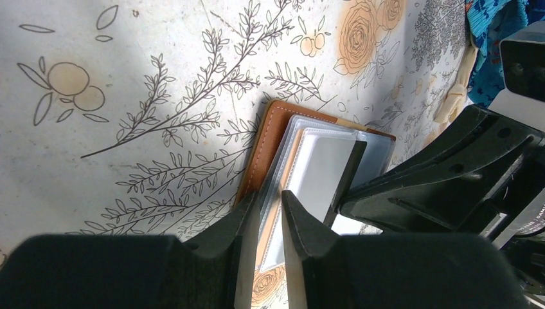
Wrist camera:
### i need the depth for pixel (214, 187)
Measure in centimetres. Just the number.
13.4

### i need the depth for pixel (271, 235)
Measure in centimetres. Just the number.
16.4

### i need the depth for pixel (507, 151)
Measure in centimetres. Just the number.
16.0

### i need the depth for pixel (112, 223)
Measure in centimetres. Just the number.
10.6

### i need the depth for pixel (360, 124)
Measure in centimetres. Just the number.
20.7

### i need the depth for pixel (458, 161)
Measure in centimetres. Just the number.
17.8

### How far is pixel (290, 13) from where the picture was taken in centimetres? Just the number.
12.9

